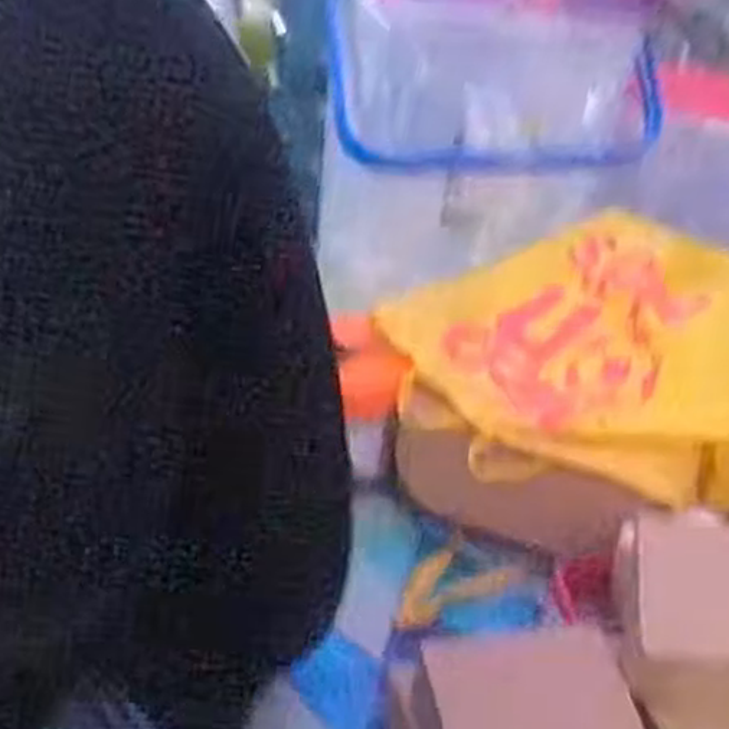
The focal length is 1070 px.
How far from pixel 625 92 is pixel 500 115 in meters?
0.126

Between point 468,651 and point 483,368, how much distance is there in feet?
0.935

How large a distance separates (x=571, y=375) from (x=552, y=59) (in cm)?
31.2

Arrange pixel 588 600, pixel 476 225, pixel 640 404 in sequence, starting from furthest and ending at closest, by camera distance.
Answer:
1. pixel 476 225
2. pixel 640 404
3. pixel 588 600

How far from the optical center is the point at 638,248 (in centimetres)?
109.6

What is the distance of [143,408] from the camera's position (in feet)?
2.181

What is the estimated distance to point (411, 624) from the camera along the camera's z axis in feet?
3.118

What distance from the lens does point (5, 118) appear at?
607mm

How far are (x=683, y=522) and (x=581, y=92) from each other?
1.531ft

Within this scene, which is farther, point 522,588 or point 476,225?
point 476,225

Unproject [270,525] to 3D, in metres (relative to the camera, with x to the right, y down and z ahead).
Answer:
(-0.063, 0.108, 0.709)

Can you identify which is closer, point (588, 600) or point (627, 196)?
point (588, 600)

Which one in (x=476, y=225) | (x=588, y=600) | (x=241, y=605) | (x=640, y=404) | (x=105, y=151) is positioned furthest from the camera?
(x=476, y=225)

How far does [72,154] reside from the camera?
2.032ft

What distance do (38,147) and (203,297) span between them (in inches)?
4.94

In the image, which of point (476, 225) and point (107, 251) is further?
point (476, 225)

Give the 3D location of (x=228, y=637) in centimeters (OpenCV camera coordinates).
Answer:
(-9.1, 18.4, 69.9)

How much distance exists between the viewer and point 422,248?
1.211 meters

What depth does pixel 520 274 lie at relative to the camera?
1.154 meters

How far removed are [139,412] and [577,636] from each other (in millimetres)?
372

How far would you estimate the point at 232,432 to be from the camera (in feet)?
2.263

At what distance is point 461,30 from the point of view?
3.620 ft

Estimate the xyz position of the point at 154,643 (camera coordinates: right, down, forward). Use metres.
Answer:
(-0.136, 0.181, 0.672)
